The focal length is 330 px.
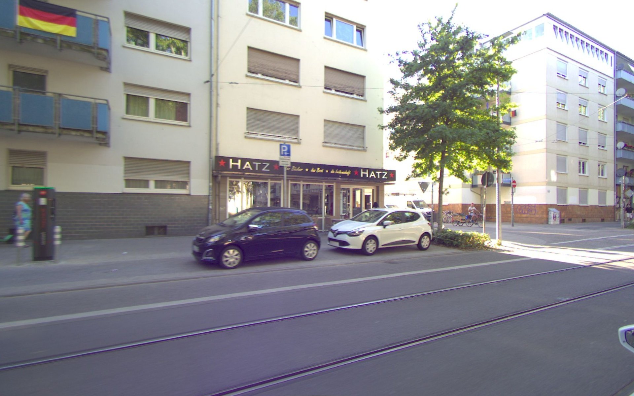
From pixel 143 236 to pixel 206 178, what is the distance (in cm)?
335

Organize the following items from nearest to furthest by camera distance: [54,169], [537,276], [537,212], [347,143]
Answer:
[537,276] < [54,169] < [347,143] < [537,212]

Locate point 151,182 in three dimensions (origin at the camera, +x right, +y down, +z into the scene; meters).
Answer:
(-6.83, -0.70, 13.20)

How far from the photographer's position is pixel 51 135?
11.5 metres

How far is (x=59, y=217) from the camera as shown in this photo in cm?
1165

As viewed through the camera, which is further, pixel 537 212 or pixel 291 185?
pixel 537 212

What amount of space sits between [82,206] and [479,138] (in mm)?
15210

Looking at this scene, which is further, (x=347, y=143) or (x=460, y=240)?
(x=347, y=143)

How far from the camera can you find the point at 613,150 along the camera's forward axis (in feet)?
113

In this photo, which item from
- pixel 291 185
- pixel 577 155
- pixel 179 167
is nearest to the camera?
pixel 179 167

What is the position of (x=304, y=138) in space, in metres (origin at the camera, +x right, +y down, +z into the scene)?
(-0.74, -3.03, 16.54)

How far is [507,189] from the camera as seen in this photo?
30.5m

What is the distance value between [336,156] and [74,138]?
11374 millimetres

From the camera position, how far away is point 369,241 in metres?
10.5

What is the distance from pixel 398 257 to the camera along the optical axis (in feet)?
32.0

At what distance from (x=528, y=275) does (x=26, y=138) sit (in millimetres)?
15630

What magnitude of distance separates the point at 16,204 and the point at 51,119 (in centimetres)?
276

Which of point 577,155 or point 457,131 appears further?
point 577,155

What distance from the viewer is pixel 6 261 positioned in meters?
7.83

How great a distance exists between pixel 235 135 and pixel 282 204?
149 inches

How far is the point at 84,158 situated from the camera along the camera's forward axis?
39.4ft

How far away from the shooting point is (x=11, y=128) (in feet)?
34.0

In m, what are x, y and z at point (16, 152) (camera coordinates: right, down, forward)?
(-10.40, -1.57, 11.14)
